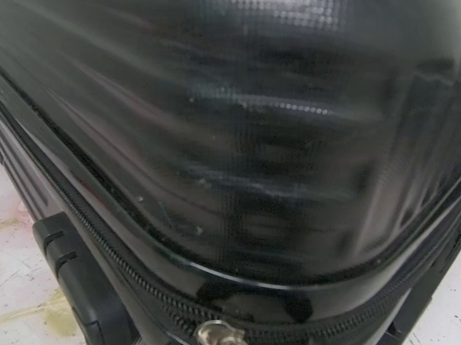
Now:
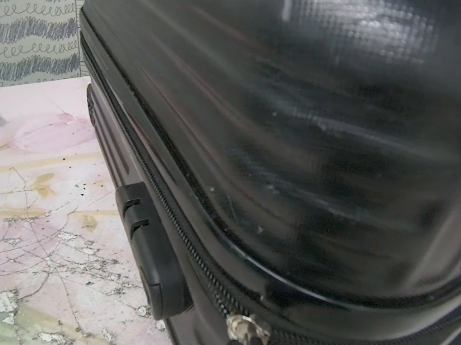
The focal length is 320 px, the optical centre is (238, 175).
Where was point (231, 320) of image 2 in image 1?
moved
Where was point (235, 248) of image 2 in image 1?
moved
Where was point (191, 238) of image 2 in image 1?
moved
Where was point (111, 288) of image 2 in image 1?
out of view
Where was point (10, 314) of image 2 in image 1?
out of view
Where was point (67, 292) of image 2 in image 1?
out of view
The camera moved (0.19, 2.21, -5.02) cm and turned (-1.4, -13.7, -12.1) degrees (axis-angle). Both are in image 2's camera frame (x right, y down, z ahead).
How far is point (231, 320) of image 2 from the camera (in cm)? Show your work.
In image 1: it moved, so can't triangulate
Depth ≈ 9.6 cm
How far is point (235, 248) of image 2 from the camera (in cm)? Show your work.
In image 1: it moved, so can't triangulate
Depth ≈ 9.1 cm
